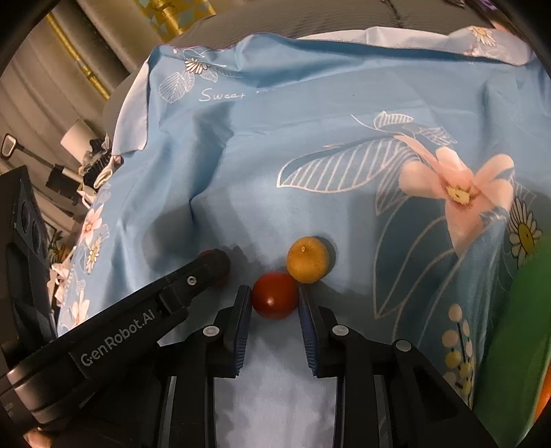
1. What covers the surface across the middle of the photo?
It is a blue cloth printed with flowers and leaves.
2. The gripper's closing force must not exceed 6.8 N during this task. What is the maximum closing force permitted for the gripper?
6.8 N
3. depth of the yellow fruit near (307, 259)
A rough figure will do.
approx. 12 centimetres
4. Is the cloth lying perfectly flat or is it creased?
The cloth is creased, with visible folds in it.
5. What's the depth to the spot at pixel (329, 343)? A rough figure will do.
approx. 7 centimetres
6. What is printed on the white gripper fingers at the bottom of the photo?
The gripper fingers are black rather than white, and no printing is visible on them.
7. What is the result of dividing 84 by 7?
Dividing 84 by 7 gives 12.
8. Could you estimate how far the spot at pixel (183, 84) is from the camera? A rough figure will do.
approx. 31 centimetres
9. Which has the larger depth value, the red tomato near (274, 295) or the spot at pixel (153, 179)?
the spot at pixel (153, 179)
